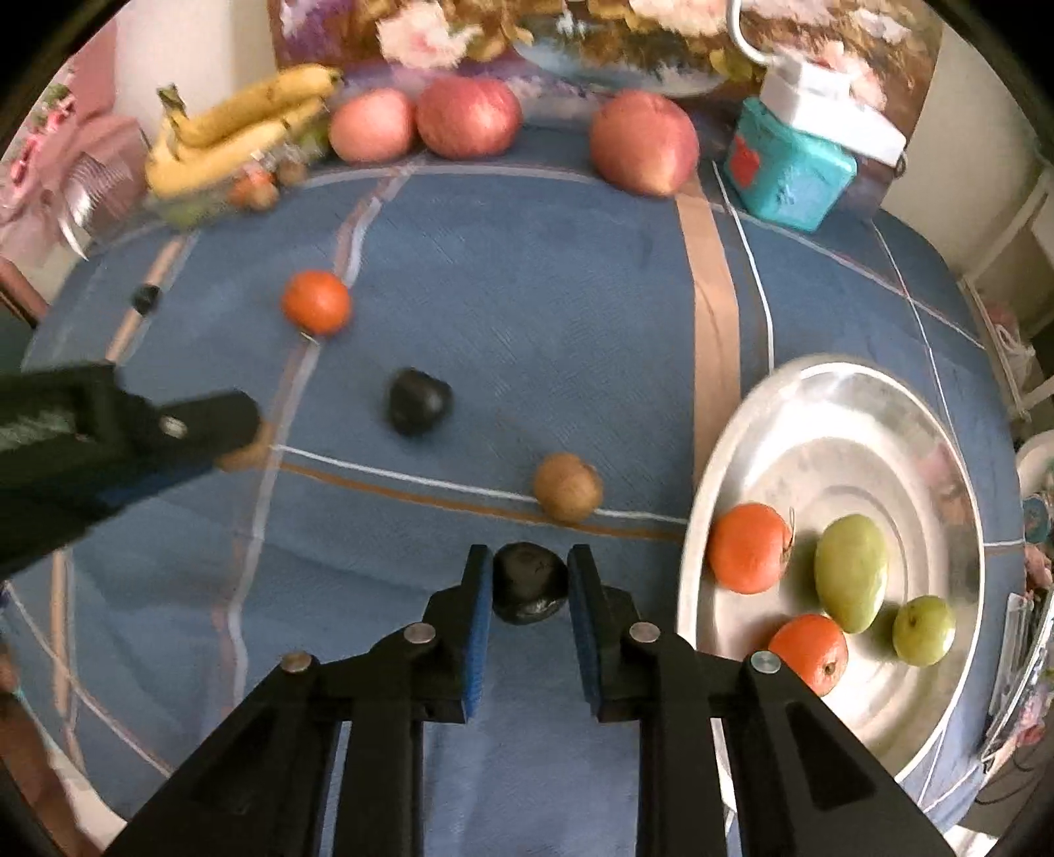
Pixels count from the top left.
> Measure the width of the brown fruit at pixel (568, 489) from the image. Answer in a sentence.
The width across the brown fruit at pixel (568, 489) works out to 26 mm.
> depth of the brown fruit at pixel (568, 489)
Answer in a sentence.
From where the picture was taken, the brown fruit at pixel (568, 489) is about 146 mm away.
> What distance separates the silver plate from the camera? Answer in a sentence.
In this image, the depth of the silver plate is roughly 172 mm.
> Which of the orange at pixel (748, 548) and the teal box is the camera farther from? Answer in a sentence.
Of the two, the orange at pixel (748, 548) and the teal box, the farther is the teal box.
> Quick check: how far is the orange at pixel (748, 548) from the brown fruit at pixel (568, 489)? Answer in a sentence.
The orange at pixel (748, 548) and the brown fruit at pixel (568, 489) are 72 mm apart.
